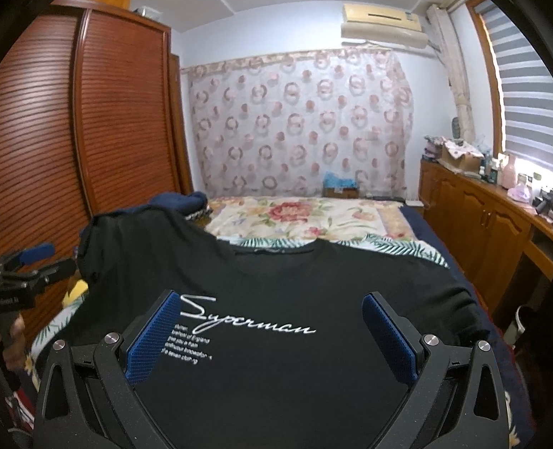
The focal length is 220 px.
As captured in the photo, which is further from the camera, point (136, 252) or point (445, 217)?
point (445, 217)

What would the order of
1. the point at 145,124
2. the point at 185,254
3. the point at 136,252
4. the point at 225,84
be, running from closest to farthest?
the point at 136,252 < the point at 185,254 < the point at 145,124 < the point at 225,84

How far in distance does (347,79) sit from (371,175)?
93.6 centimetres

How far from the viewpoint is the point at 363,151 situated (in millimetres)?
1853

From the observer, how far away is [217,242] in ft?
1.305

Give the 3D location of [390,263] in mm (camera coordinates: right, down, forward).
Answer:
(196, 66, 338)

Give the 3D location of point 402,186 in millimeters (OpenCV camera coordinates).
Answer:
(1227, -371, 1878)

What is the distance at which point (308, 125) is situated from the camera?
1872 millimetres

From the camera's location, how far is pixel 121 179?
849 mm

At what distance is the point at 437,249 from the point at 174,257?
1017 mm

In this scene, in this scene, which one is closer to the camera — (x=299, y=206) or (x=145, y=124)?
(x=145, y=124)

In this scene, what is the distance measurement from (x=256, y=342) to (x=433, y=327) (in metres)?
0.224

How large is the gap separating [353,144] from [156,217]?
6.248 ft

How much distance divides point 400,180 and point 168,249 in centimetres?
210.7

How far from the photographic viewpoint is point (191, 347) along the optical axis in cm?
21.8

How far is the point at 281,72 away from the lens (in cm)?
168.6

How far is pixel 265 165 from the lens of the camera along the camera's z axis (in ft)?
6.883

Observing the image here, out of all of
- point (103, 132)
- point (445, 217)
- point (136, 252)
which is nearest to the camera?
point (136, 252)

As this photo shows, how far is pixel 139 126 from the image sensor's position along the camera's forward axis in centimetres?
92.1

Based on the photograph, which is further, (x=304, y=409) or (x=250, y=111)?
(x=250, y=111)

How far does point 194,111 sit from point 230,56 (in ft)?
2.286

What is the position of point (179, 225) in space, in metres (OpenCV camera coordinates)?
(-0.175, 0.001, 0.371)

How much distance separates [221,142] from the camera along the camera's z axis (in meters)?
2.068
